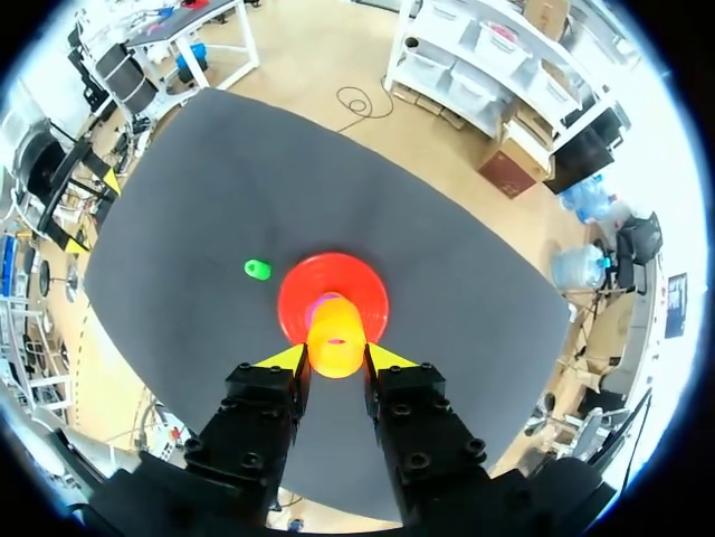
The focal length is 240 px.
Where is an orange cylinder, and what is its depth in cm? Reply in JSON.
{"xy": [336, 341], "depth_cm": 12.4}
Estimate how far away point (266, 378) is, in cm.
8.8
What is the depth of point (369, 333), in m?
0.353
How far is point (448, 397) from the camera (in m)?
0.355
